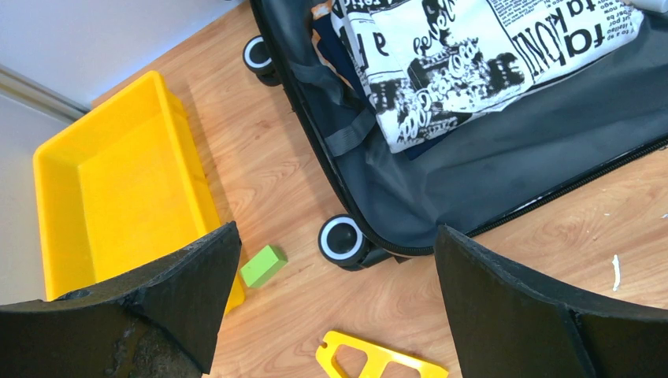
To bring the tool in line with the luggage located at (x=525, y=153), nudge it right.
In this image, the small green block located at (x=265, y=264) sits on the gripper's left.
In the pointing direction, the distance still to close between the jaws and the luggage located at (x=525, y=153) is 14.7 centimetres.
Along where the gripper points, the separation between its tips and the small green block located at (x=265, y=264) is 10.2 centimetres.
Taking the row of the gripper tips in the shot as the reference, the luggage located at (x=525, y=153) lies above it.
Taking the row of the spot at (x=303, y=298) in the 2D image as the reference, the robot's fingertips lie above it.
